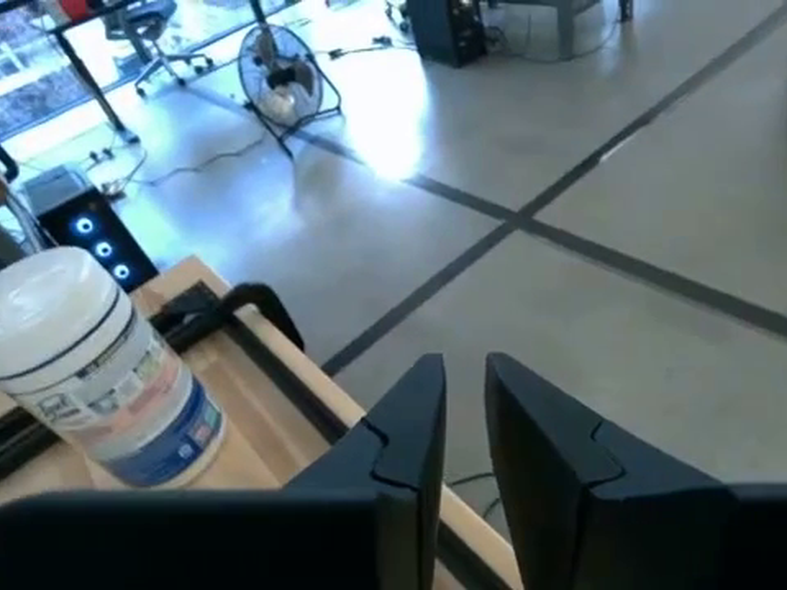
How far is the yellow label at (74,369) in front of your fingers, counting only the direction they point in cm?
23.6cm
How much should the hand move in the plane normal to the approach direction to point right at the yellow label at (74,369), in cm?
left 25.9cm; down 12.9cm
